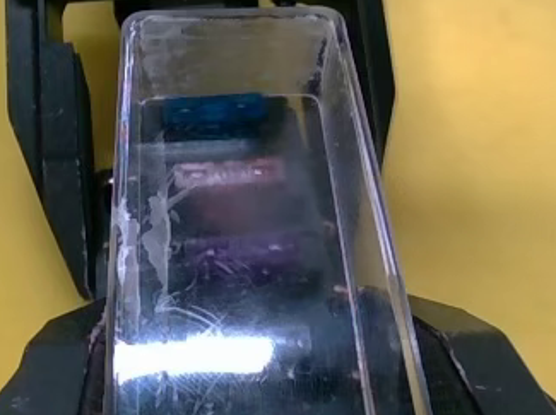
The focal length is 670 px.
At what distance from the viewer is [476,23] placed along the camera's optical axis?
0.692 ft

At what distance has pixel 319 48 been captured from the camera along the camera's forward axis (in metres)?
0.120

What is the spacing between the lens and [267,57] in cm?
11.9

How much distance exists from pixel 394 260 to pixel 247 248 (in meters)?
0.022

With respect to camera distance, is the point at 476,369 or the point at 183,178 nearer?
the point at 476,369

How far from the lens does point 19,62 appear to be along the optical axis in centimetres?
13.4

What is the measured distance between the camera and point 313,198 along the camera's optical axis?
111 mm

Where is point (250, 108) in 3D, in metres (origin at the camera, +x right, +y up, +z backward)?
(-0.005, 0.017, -0.120)

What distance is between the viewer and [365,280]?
3.93 inches

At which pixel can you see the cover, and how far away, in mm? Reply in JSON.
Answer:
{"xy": [262, 342], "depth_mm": 92}

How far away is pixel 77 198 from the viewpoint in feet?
0.412

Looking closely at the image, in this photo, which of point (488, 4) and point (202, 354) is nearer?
point (202, 354)

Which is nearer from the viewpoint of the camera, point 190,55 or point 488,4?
point 190,55

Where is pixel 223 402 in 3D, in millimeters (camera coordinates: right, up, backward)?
(-7, -25, -85)

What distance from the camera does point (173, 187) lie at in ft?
0.357

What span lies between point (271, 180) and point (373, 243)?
0.83 inches

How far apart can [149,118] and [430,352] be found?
0.199 feet

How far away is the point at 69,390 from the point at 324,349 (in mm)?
36
